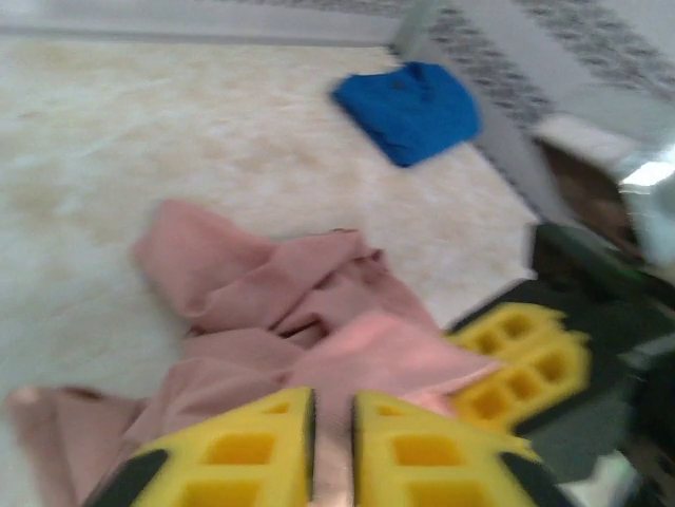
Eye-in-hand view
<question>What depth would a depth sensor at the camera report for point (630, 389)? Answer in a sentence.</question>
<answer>Point (630, 389) has a depth from the camera of 12.0 centimetres.</answer>
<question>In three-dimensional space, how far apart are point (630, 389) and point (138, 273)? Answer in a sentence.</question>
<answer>The estimated distance from point (138, 273) to point (630, 389) is 33.2 centimetres.</answer>
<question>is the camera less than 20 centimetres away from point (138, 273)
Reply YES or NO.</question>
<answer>NO</answer>
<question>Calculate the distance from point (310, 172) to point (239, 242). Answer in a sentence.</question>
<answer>Point (310, 172) and point (239, 242) are 17.6 centimetres apart.</answer>
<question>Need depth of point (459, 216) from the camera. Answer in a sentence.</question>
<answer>The range from the camera to point (459, 216) is 57.1 centimetres.</answer>
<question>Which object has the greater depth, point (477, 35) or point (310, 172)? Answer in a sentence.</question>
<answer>As for point (477, 35) and point (310, 172), the farther away is point (477, 35).</answer>
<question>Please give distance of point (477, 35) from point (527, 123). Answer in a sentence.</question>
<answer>The vector from point (477, 35) to point (527, 123) has a length of 18.3 centimetres.</answer>
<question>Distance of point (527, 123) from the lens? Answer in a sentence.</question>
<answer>The distance from the camera to point (527, 123) is 70.9 centimetres.</answer>
